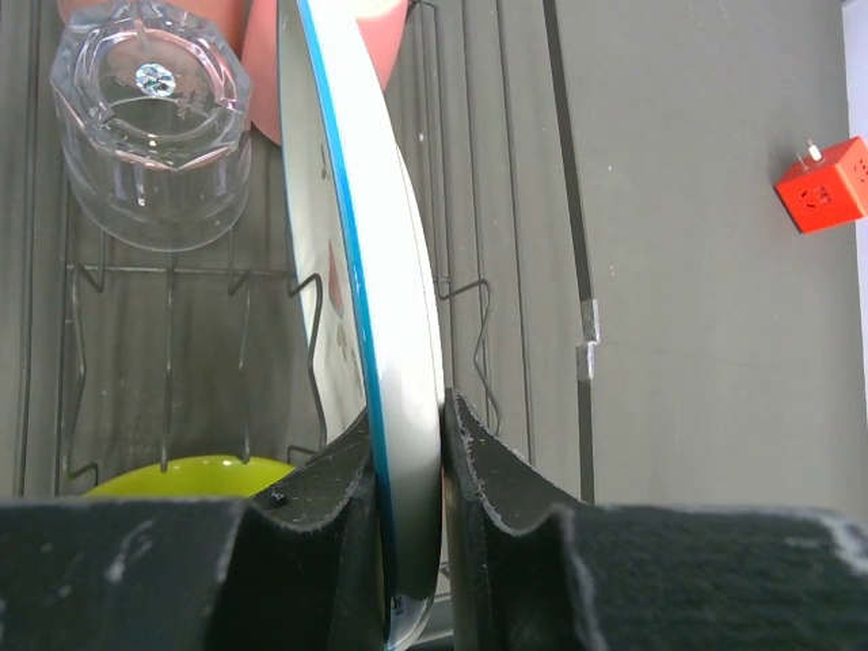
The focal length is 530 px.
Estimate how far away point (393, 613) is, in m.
0.099
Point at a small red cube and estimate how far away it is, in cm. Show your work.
Position in the image: (823, 193)
Edges: (815, 151), (840, 224)
Apparent size = sqrt((840 - 815)^2 + (224 - 151)^2) = 77 px
True size ≈ 7.4 cm
Distance from the camera = focal length * true size / apparent size = 530 * 7.4 / 77 = 50.9 cm
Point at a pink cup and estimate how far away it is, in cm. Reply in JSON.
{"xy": [387, 30], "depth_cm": 25.4}
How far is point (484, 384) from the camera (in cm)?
36.1
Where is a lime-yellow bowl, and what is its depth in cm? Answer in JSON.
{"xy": [219, 475], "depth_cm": 26.2}
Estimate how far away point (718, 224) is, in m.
0.484
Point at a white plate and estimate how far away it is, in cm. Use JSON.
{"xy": [342, 152], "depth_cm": 9.5}
